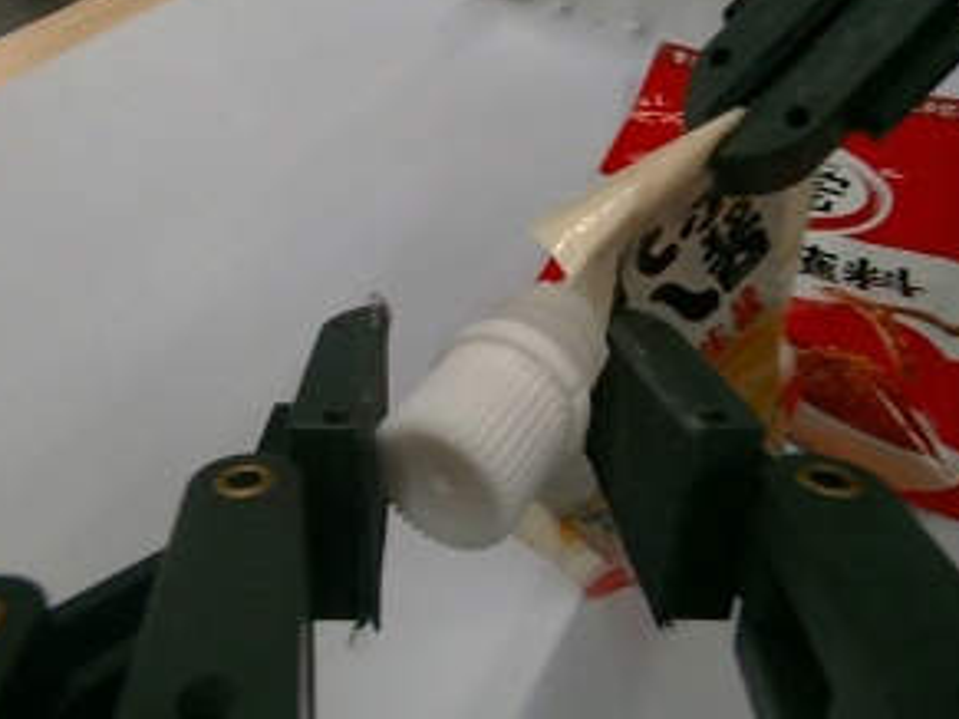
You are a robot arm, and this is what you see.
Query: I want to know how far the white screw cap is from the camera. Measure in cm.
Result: 7.7
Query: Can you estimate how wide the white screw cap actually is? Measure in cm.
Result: 1.9
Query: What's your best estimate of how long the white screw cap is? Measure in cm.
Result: 3.5
